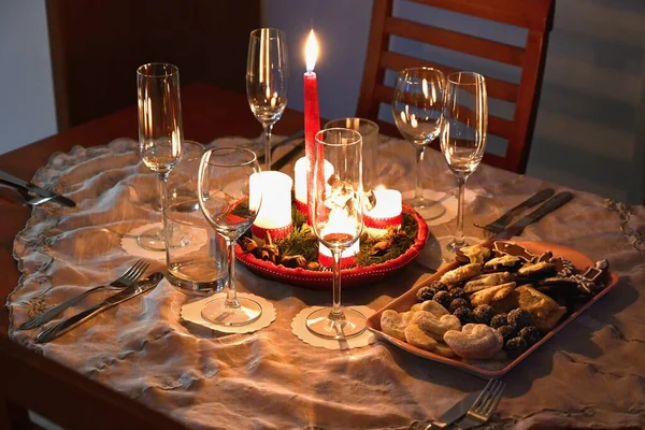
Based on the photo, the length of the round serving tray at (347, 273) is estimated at 0.7ft.
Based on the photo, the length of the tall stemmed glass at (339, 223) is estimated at 0.8ft.
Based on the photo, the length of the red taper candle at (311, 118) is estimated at 0.8ft.
